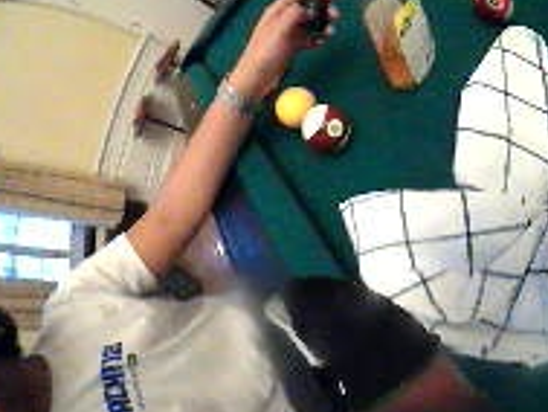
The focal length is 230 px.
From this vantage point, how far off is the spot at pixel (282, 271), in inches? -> It's roughly 12in from the lens.
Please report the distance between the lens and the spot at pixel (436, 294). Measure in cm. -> 16cm.
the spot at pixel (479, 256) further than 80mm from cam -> Yes
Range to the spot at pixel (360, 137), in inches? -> I'd say 10in.
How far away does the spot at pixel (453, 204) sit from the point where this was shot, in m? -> Roughly 0.17m from the viewpoint.
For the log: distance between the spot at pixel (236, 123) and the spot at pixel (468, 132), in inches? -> I get 11in.
